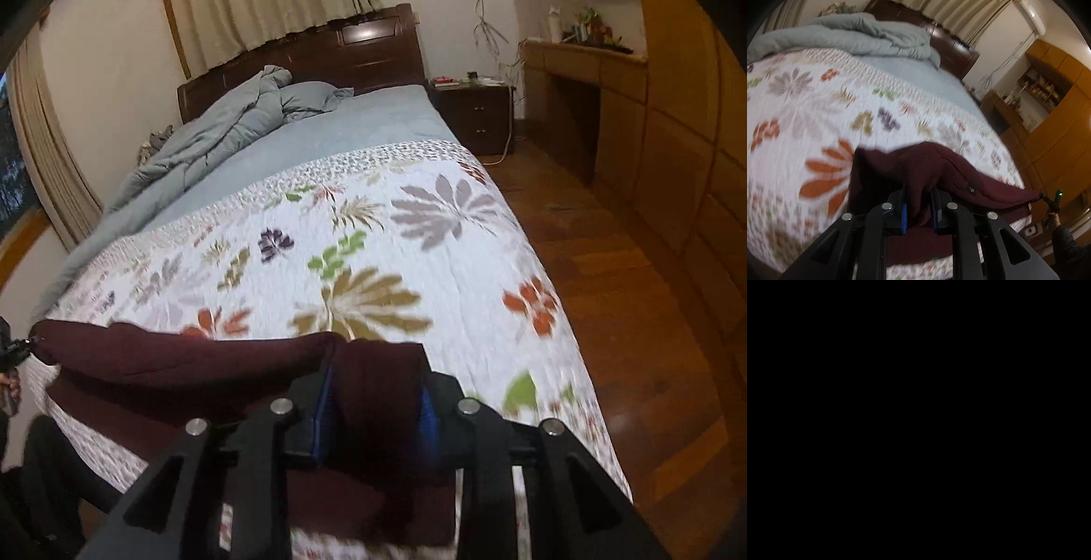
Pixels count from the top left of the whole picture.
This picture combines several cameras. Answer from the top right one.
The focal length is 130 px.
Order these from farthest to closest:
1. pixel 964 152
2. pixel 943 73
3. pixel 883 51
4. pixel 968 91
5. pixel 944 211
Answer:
1. pixel 968 91
2. pixel 943 73
3. pixel 883 51
4. pixel 964 152
5. pixel 944 211

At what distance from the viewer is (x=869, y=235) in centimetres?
5.0

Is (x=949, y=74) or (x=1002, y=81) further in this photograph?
(x=1002, y=81)

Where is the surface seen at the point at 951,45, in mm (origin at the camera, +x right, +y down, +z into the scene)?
(494, -1497, 1517)

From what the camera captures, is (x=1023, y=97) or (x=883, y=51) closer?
(x=883, y=51)

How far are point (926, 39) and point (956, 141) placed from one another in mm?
1293

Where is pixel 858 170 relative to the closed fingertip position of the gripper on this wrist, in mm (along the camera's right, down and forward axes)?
(-102, 6, 74)

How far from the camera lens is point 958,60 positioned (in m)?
1.688

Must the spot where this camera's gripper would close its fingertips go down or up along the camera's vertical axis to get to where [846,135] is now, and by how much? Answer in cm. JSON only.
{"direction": "up", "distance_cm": 5.8}

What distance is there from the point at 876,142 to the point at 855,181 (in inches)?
4.37

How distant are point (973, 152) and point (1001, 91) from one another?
2.593m

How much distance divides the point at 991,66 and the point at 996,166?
2242 millimetres

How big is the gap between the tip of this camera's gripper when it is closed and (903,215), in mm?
60

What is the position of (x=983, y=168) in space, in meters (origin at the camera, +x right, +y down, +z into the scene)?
(0.271, 0.093, 0.498)

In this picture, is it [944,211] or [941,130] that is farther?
[941,130]

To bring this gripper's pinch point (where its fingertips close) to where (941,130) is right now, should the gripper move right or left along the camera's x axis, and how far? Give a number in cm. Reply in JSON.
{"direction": "right", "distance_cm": 8.9}

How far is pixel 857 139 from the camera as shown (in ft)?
0.834

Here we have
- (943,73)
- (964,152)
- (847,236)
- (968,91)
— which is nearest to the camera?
(847,236)

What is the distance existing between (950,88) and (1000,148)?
641 millimetres

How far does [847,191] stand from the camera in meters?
0.178

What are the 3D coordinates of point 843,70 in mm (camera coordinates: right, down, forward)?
(-286, -289, 380)

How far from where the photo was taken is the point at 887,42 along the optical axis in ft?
2.301

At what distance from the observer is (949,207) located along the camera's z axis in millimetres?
75

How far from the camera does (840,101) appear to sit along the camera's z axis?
288 mm

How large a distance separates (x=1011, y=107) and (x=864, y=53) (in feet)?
8.022

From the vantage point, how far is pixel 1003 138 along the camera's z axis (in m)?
1.821

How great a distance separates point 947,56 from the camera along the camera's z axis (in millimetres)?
1639
